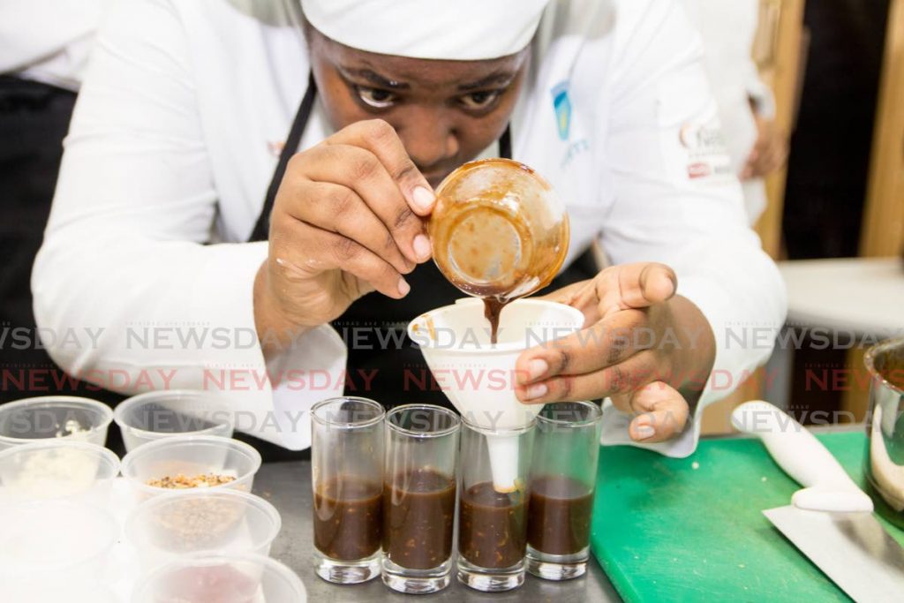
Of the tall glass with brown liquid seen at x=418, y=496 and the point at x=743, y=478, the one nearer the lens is the tall glass with brown liquid seen at x=418, y=496.
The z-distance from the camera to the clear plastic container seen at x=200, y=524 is 70.4 cm.
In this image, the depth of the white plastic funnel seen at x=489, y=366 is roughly 68.2 cm.
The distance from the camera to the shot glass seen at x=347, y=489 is 73.1 cm.
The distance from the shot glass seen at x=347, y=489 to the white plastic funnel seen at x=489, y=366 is 11.4 cm.
